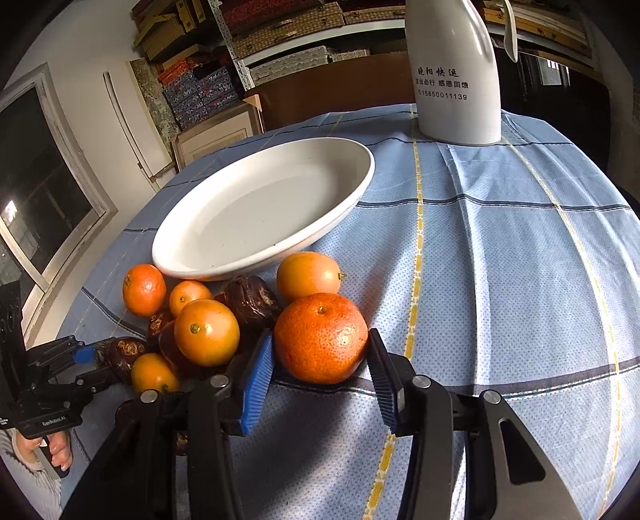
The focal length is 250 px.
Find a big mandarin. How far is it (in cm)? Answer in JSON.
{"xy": [321, 335], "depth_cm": 10.4}
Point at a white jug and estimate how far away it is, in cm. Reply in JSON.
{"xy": [465, 91], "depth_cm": 20.9}
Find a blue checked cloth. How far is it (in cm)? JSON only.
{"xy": [492, 264], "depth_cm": 14.1}
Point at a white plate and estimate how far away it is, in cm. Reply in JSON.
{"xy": [272, 203], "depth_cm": 26.4}
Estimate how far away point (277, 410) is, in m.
0.121
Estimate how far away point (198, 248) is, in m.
0.242
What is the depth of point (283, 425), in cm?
11.4
